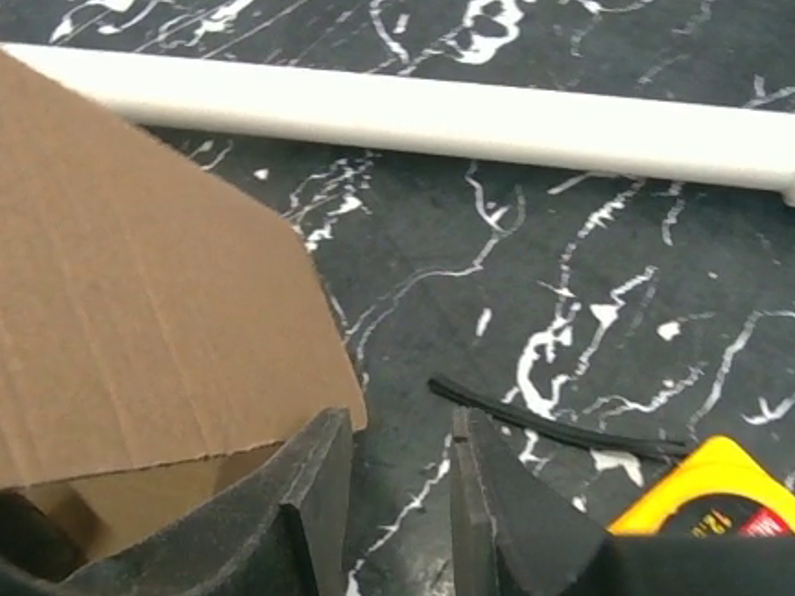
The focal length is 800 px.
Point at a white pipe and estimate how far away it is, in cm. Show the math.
Location: (600, 133)
Edges: (400, 150), (407, 78)
Size in the image = sqrt((407 - 400)**2 + (150 - 78)**2) = 72 px
True size ~ 2.5 cm
Depth = focal length * true size / size in the image = 800 * 2.5 / 72 = 27.8 cm
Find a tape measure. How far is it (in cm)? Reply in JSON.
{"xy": [720, 497], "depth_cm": 21.2}
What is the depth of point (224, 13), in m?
0.335
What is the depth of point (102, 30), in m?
0.336
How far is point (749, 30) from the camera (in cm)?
31.4
